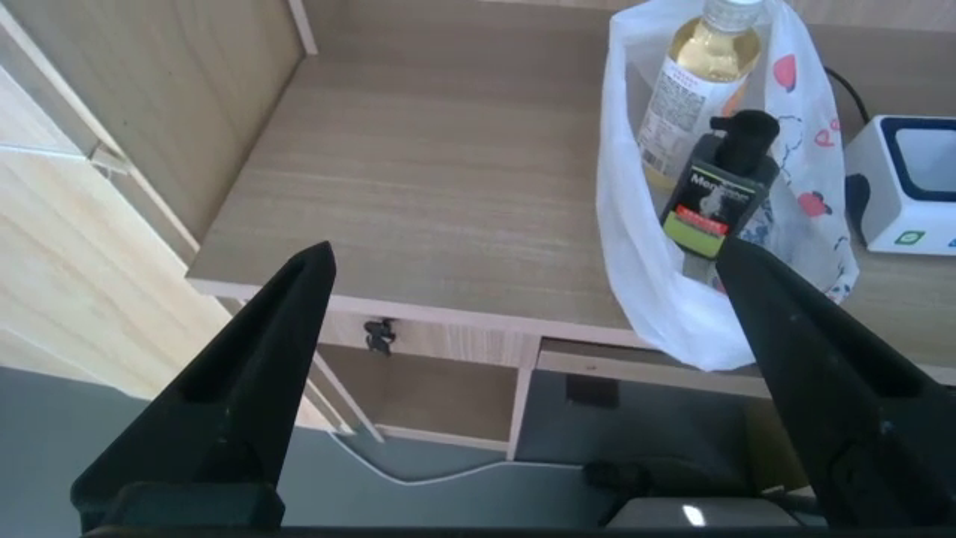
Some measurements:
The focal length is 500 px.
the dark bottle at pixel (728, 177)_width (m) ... 0.062
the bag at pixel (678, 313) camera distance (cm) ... 32.1
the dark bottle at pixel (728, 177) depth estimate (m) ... 0.361
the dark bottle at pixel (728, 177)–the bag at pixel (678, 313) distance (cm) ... 11.8
